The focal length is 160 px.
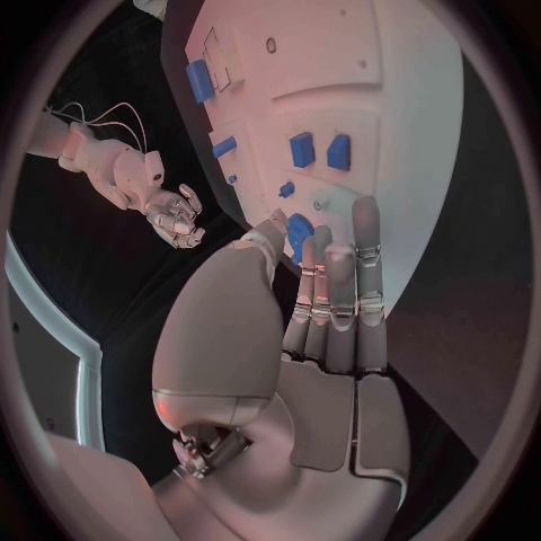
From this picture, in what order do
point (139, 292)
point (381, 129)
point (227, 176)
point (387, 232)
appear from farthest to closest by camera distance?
point (139, 292) > point (227, 176) > point (387, 232) > point (381, 129)

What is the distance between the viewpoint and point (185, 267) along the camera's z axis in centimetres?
85.0

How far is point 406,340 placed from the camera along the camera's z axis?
0.487 ft

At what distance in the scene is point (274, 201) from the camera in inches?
9.40

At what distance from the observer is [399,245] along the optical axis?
105 mm

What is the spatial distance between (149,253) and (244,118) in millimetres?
1022

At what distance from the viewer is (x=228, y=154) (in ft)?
0.829

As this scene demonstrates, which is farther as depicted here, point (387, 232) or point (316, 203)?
point (316, 203)

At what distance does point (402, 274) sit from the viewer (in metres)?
0.115

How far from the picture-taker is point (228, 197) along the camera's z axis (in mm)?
513

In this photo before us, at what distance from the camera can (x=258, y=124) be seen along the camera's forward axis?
0.156 metres

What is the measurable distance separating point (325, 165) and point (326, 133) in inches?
0.90

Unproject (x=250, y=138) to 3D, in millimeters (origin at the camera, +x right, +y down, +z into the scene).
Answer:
(-31, -148, 184)

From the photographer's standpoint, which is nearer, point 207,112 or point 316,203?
point 316,203

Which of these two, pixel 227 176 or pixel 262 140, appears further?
pixel 227 176

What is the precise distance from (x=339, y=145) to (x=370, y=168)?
0.026m

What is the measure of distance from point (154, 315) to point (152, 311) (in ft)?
0.112

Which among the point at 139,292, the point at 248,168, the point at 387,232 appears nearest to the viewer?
the point at 387,232

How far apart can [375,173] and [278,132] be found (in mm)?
103

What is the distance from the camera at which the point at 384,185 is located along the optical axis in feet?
0.297

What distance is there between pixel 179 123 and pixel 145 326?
92.3 cm

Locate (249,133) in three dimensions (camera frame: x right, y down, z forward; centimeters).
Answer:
(-3.3, -15.2, 18.0)

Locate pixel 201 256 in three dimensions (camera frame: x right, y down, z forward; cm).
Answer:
(-43.8, -6.5, 87.5)
